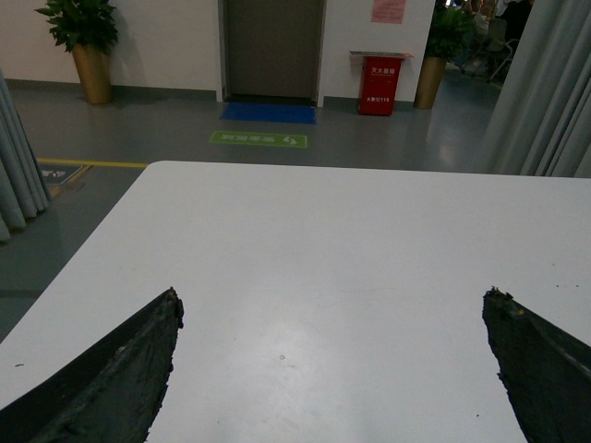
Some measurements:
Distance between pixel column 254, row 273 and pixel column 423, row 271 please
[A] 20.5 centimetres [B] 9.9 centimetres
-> A
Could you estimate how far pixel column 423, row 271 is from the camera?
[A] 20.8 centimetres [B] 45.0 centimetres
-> B
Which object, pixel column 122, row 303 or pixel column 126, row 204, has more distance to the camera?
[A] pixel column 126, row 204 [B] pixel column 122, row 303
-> A
